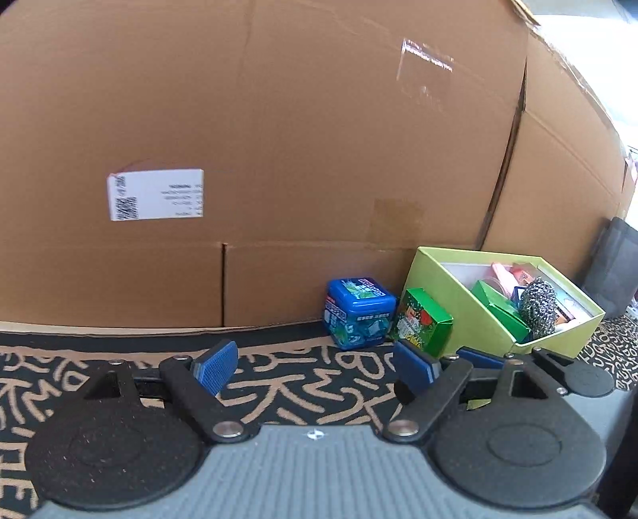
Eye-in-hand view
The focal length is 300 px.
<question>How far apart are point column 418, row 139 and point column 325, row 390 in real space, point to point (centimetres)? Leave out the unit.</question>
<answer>24.9</answer>
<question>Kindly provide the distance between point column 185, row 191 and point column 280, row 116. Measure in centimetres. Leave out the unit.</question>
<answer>9.7</answer>
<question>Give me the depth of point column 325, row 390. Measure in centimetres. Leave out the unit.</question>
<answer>22.6</answer>
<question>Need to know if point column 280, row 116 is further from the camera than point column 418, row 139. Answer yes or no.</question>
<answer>no</answer>
